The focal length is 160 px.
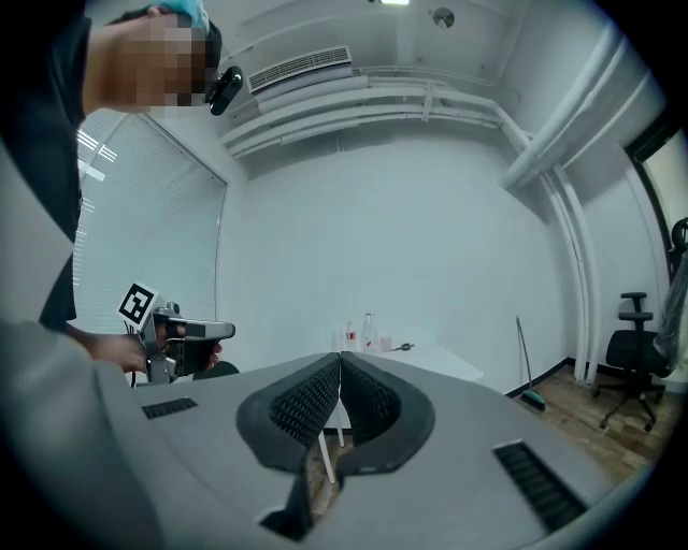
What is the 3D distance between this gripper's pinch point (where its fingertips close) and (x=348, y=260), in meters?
1.22

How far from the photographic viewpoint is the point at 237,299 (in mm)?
1356

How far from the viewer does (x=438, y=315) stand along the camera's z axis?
111.0 centimetres

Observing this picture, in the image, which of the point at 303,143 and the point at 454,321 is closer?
the point at 454,321

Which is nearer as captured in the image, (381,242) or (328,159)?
(381,242)

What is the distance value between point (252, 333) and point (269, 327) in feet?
0.67

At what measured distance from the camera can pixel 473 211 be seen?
1194 millimetres

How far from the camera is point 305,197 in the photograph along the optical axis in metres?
1.52

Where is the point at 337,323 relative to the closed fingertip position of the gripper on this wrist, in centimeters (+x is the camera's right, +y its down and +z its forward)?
(-3.8, 34.4, 112.1)

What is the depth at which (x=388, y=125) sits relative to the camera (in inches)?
61.44

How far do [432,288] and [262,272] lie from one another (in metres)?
1.47

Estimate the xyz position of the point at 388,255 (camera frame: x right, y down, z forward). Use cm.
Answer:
(36.5, -14.3, 125.9)

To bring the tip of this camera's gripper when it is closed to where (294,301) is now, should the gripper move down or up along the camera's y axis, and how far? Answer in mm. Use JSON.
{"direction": "down", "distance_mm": 186}

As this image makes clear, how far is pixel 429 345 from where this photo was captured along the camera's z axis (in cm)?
107.0

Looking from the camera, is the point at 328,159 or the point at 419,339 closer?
the point at 419,339

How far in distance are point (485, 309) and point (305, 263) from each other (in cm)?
154.8

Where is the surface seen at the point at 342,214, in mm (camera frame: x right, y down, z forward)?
(-4, -528, 1403)

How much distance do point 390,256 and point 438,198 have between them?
0.73m

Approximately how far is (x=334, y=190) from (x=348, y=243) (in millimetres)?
580

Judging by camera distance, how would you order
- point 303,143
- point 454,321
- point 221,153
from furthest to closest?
1. point 303,143
2. point 221,153
3. point 454,321

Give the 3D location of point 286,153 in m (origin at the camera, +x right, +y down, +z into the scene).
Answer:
(-0.721, -1.540, 1.737)

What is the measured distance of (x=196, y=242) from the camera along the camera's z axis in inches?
41.24

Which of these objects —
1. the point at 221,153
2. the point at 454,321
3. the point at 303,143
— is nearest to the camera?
the point at 454,321

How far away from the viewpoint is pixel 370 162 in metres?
1.47

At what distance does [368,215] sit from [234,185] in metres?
1.53

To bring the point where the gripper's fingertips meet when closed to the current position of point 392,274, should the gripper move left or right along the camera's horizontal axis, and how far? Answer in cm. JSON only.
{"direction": "right", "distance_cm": 39.6}

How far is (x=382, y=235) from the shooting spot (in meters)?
1.30
